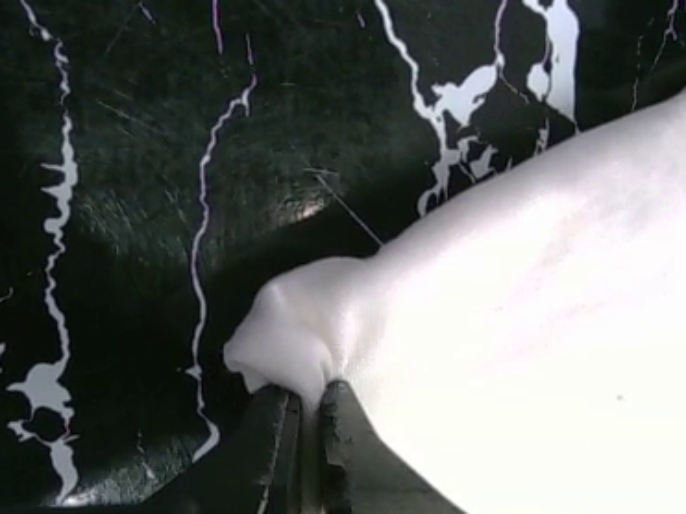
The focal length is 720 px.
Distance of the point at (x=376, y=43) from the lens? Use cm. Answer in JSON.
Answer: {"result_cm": 15.2}
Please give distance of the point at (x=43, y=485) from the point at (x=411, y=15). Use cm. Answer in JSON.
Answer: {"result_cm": 12.0}
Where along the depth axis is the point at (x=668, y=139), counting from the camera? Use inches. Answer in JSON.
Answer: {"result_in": 7.2}
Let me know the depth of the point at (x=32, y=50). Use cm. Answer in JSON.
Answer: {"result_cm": 11.7}
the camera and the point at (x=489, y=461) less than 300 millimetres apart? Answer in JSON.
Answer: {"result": true}
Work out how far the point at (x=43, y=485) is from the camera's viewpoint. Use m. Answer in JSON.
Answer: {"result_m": 0.130}
